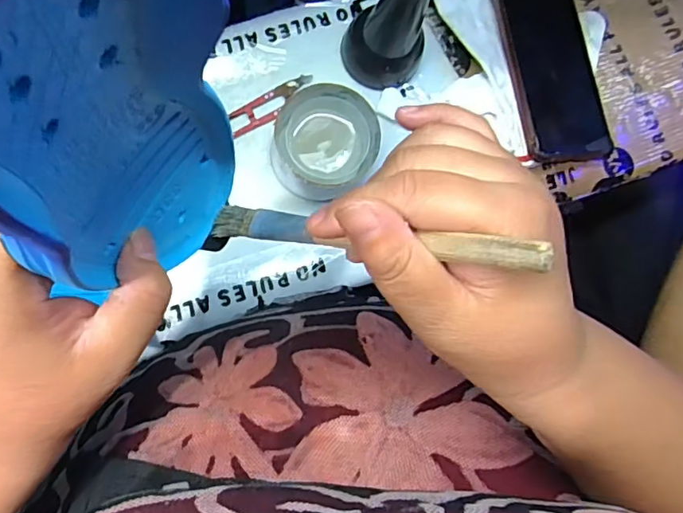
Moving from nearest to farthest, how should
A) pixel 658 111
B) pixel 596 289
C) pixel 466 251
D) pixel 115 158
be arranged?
pixel 115 158 < pixel 466 251 < pixel 658 111 < pixel 596 289

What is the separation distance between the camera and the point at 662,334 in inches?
19.71

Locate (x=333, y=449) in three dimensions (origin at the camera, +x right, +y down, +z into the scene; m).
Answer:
(-0.005, 0.090, 0.258)

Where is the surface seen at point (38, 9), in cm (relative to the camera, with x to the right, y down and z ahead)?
(-5.3, -4.3, 8.5)

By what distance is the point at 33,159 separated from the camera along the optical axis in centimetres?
10.9

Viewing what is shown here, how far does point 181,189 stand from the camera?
0.230 m

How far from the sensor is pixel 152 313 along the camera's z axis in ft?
0.675

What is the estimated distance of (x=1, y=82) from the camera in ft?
0.284

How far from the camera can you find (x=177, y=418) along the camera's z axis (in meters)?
0.278

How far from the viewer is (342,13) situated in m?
0.466

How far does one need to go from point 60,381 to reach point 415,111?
0.188m

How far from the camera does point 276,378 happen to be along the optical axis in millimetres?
287

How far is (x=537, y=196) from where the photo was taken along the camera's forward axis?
19.7 cm

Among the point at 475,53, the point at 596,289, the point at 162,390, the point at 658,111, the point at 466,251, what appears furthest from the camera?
the point at 596,289

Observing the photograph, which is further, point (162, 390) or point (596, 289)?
point (596, 289)

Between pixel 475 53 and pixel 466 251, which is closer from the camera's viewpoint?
pixel 466 251

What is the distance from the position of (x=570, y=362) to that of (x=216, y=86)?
34.0 cm

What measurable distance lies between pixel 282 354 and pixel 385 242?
141 mm

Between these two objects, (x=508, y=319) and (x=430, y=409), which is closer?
(x=508, y=319)

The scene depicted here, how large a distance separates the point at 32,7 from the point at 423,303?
0.492ft

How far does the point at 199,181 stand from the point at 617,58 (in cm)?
45.4

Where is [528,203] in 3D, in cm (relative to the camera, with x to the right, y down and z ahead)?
(6.5, -1.9, 19.3)

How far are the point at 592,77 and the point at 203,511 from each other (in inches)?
18.97
